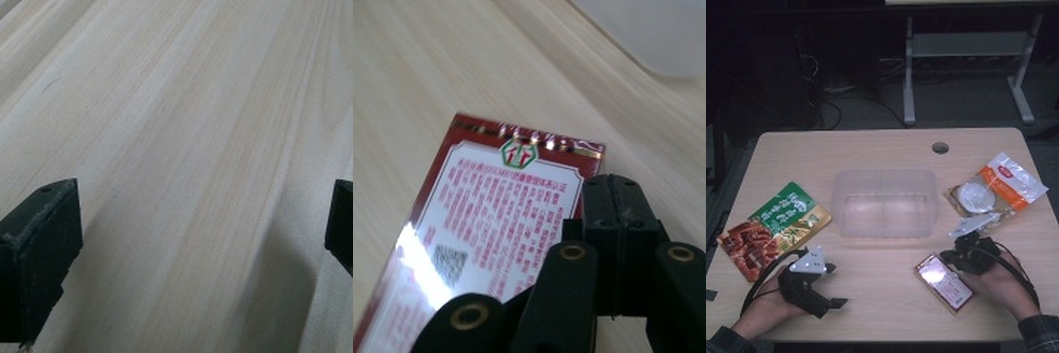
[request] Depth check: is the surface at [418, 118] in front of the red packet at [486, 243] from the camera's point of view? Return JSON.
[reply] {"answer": false}
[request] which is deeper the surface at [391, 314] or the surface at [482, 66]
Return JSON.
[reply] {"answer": "surface at [482, 66]"}
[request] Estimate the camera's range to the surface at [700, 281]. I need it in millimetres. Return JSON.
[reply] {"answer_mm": 58}
